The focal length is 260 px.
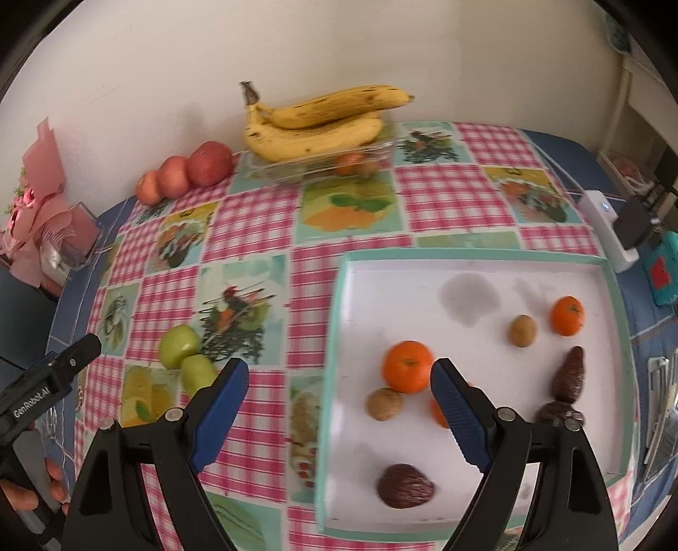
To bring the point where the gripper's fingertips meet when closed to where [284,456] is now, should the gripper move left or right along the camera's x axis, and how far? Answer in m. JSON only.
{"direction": "left", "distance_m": 0.046}

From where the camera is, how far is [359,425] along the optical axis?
183 mm

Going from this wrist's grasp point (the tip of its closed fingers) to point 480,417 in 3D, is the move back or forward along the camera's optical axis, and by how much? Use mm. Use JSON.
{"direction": "back", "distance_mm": 63}

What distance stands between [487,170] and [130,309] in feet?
1.778

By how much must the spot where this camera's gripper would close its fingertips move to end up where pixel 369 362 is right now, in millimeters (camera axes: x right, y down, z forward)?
(24, 21, 76)

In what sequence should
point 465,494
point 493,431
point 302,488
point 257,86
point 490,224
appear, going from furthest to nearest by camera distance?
1. point 257,86
2. point 490,224
3. point 302,488
4. point 465,494
5. point 493,431

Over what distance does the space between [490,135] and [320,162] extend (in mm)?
291

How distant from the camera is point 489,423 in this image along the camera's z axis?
0.063 meters

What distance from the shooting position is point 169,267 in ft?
0.995

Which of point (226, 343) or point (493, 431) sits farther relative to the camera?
point (226, 343)

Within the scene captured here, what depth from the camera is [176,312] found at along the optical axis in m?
0.271

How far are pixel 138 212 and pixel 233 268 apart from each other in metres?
0.358

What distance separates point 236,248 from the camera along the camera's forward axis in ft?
0.940

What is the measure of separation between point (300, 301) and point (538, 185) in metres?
0.349

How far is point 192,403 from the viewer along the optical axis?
0.241 ft

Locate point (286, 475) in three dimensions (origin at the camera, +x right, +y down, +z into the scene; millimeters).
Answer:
(-43, 154, 176)

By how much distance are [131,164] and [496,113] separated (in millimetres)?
742

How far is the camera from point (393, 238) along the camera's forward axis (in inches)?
9.77

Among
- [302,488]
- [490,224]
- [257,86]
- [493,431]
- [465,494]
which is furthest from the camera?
[257,86]

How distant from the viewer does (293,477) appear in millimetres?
174

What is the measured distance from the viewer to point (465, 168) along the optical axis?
290 mm

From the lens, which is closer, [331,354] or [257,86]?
[331,354]

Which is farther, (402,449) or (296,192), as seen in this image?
(296,192)

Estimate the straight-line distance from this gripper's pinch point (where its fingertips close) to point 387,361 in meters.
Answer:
0.059

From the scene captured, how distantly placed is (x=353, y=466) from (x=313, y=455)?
0.110 feet

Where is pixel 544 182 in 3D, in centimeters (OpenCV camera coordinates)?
(29.3, -15.4, 25.8)

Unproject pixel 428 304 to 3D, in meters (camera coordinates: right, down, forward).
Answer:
(0.078, 0.011, 0.216)
